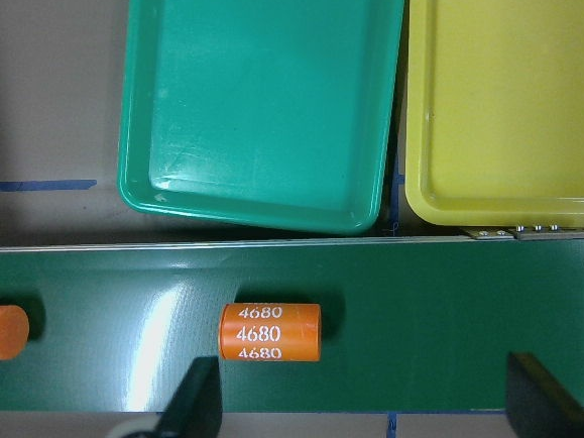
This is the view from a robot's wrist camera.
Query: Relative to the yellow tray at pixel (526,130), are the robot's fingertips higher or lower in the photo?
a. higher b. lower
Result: b
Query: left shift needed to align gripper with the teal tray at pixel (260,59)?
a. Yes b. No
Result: a
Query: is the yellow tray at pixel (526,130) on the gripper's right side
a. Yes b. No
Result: a
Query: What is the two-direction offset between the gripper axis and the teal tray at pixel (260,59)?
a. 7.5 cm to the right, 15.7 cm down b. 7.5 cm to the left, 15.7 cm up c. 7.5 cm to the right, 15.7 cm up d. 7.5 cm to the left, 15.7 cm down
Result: b
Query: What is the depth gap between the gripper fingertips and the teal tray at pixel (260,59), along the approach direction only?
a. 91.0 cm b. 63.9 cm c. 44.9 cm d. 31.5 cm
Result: d
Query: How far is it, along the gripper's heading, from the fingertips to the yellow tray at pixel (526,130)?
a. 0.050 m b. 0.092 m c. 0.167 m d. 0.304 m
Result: d
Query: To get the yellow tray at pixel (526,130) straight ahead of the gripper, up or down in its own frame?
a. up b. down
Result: a
